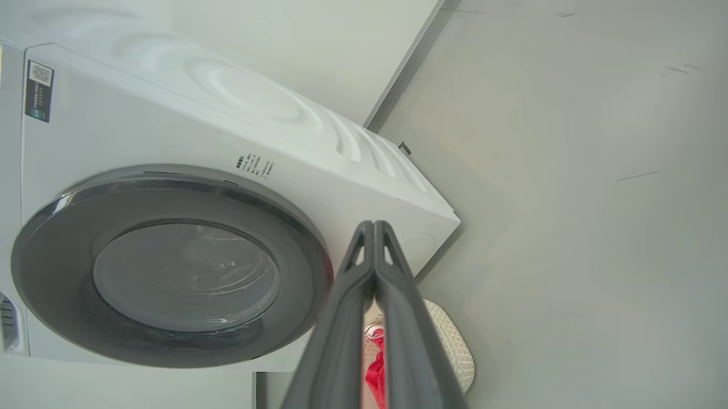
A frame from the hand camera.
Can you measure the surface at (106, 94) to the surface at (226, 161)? It's about 144 mm.
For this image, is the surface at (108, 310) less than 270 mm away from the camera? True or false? False.
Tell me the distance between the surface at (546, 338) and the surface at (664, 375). Best guess: 129 mm.
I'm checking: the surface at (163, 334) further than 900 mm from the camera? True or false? False.
